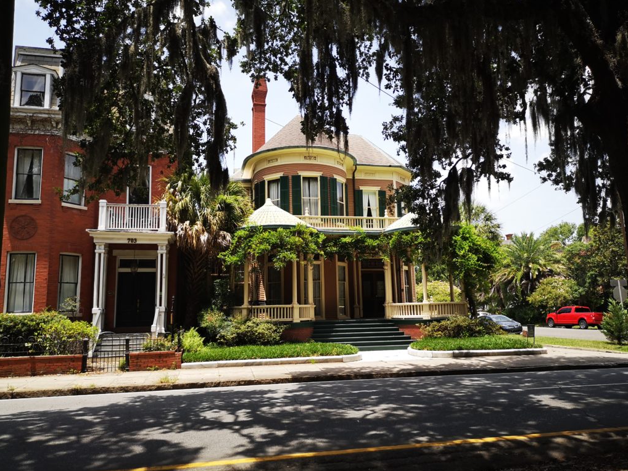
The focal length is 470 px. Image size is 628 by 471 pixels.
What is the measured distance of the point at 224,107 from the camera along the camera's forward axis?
9050 millimetres

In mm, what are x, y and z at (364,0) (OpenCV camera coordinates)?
(802, -3755, 7447)

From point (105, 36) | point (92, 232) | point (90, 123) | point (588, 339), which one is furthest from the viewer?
point (588, 339)

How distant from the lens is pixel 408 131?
9.15m

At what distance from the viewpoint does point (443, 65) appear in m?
7.51

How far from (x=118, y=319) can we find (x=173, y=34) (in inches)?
546

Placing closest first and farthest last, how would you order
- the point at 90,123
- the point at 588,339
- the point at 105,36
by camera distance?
the point at 105,36 → the point at 90,123 → the point at 588,339

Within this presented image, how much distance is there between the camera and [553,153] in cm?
1174

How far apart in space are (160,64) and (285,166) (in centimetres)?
1257

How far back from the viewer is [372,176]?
25.1m

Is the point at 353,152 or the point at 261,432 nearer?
the point at 261,432

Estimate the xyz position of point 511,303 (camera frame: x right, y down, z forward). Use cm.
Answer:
(1853, 635, 4383)

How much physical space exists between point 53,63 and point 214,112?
1541cm

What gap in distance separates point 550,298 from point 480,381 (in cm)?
3115

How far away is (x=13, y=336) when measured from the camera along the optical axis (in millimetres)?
13863

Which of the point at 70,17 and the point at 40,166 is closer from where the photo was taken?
the point at 70,17

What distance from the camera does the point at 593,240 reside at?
37.2 m

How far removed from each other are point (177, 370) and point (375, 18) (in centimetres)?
1071

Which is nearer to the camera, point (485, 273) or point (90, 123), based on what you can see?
point (90, 123)

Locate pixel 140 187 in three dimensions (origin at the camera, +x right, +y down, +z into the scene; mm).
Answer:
(-4127, -1140, 11127)

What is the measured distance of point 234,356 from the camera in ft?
47.4

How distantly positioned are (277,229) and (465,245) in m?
7.90

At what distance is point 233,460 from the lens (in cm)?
523
